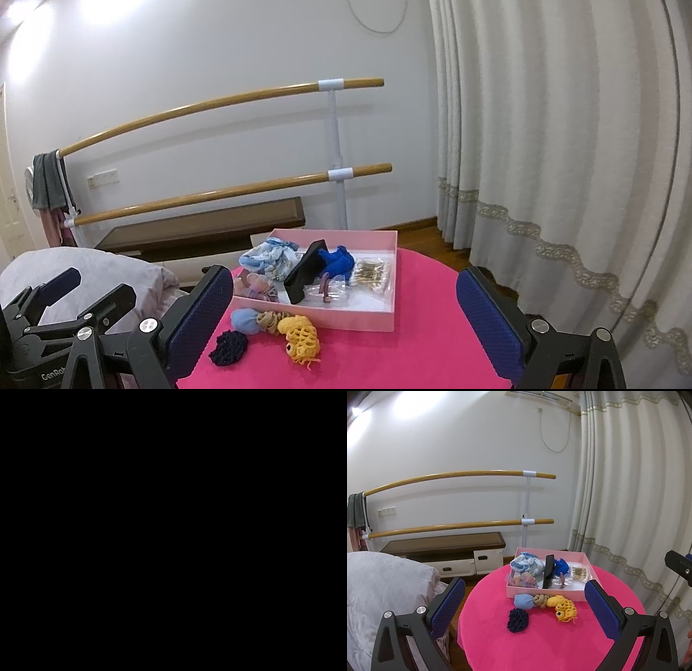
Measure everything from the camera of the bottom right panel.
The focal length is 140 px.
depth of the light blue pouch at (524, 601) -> The camera is separated from the light blue pouch at (524, 601) by 13.2 inches.
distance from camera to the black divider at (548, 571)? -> The distance between the lens and the black divider at (548, 571) is 16.6 inches.
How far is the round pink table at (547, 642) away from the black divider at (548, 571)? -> The segment joining the round pink table at (547, 642) and the black divider at (548, 571) has a length of 8.6 inches.
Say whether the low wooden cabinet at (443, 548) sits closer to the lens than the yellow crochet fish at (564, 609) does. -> no
